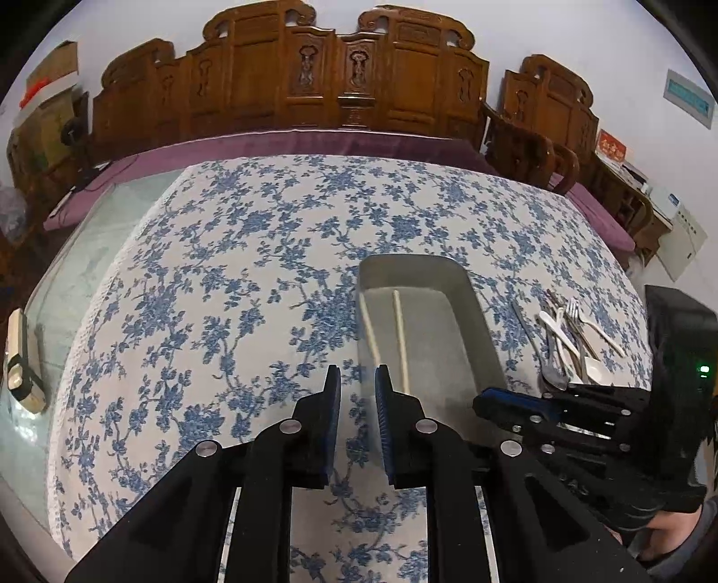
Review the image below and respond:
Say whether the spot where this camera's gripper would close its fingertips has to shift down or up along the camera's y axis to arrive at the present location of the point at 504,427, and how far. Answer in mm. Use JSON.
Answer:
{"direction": "down", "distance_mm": 44}

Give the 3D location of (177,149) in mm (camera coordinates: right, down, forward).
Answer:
(-808, -693, 885)

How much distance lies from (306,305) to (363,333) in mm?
75

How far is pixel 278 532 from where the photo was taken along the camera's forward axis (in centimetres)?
4.0

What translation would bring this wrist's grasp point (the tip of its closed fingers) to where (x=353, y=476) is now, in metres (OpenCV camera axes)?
(-0.004, 0.112, 0.073)

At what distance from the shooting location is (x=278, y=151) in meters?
0.824

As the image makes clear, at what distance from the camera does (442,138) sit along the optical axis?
1.053 m

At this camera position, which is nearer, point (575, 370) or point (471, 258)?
point (575, 370)

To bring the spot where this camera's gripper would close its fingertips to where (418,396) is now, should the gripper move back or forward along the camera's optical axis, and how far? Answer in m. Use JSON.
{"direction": "forward", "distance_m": 0.122}

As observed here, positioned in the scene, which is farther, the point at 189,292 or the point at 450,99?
the point at 450,99

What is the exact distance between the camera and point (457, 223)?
0.437m

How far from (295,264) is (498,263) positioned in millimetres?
301

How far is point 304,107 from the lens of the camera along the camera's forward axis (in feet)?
3.122

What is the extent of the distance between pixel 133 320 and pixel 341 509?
32.2 cm

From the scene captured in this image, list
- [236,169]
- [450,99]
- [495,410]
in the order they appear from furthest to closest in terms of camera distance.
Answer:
[450,99], [236,169], [495,410]

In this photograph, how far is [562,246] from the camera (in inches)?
17.68

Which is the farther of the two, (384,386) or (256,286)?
(256,286)

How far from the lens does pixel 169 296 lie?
0.972 feet

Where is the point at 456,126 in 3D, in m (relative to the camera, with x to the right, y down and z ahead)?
(0.452, -0.823, 1.019)

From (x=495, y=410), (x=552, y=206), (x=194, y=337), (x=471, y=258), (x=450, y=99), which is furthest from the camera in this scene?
(x=450, y=99)

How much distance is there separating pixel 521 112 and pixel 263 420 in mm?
1573

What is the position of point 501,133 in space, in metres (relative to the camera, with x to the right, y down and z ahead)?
(0.571, -0.687, 0.836)

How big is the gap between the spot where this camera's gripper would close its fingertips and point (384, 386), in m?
0.030

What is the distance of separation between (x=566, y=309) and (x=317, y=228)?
40.7cm

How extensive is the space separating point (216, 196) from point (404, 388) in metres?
0.455

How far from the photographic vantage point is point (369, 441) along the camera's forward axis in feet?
0.736

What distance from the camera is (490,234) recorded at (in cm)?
42.9
